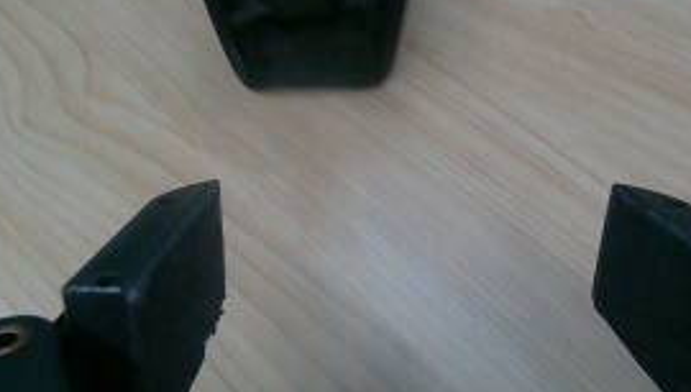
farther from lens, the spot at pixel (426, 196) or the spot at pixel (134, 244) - The spot at pixel (426, 196)
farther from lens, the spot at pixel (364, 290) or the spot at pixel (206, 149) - The spot at pixel (206, 149)
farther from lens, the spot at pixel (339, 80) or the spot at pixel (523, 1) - The spot at pixel (523, 1)
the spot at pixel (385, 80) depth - 0.209m
